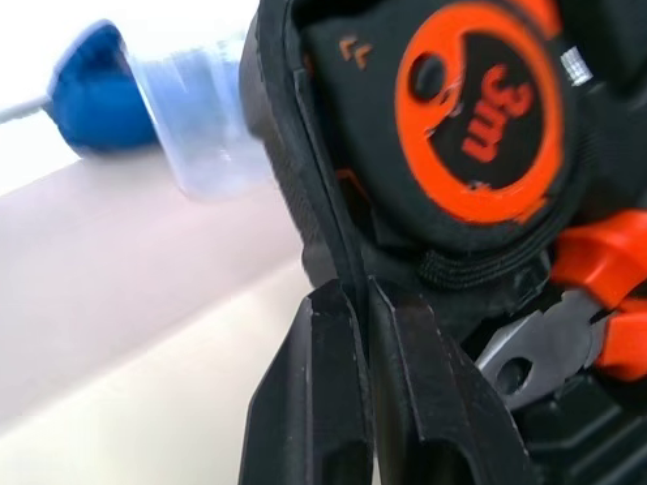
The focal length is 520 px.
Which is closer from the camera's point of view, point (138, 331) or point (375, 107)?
point (375, 107)

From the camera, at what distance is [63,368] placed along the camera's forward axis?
0.223 meters

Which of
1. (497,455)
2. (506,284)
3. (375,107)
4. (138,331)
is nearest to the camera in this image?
(497,455)

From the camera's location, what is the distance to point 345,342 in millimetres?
72

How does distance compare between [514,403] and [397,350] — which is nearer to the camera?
[397,350]

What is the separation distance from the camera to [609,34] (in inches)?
5.18

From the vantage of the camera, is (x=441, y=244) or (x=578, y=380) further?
(x=578, y=380)

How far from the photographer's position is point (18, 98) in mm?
625

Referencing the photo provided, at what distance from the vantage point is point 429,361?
2.74 inches

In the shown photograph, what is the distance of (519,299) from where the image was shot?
125 mm

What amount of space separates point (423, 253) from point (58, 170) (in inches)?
16.33

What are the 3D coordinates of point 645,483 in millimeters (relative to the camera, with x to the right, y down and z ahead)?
(84, 63, 130)

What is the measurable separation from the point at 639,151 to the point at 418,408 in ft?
0.368

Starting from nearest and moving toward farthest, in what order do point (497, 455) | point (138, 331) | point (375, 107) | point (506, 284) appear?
point (497, 455)
point (375, 107)
point (506, 284)
point (138, 331)

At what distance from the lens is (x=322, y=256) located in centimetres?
9.8

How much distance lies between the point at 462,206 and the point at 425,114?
2.1 cm

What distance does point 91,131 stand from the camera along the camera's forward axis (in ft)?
1.544

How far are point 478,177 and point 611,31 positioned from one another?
0.056 metres

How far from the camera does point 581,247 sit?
13.5 centimetres

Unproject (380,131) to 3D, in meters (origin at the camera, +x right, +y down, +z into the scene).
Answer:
(0.011, -0.022, 0.103)

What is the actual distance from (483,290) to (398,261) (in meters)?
0.023

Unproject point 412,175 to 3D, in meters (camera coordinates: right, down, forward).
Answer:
(0.018, -0.014, 0.107)

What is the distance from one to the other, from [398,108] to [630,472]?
0.112m
